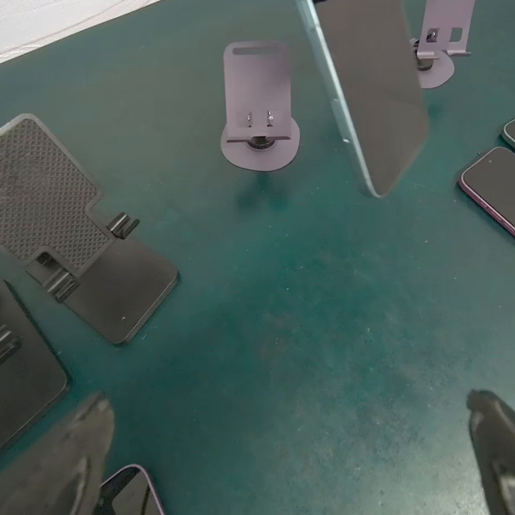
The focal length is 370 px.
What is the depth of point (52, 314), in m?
0.289
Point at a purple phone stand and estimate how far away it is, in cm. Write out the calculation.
Location: (260, 133)
Opposite edges: (226, 106), (290, 106)
Span in pixels = 290 - 226 = 64 px
Real span ~ 5.8 cm
Depth = focal length * real span / span in pixels = 370 * 5.8 / 64 = 33.5 cm
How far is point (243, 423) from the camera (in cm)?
25.3
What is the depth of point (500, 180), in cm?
36.0
